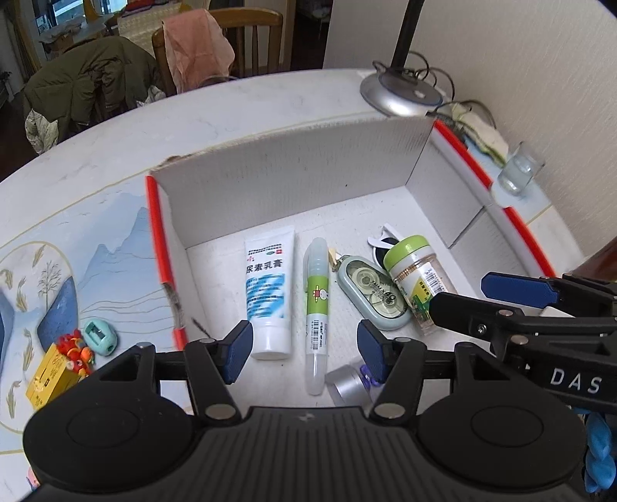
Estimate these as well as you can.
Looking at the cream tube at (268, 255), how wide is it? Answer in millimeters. 38
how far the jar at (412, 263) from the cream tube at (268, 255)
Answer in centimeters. 12.7
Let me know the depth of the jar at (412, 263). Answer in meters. 0.231
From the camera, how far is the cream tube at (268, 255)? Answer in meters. 0.263
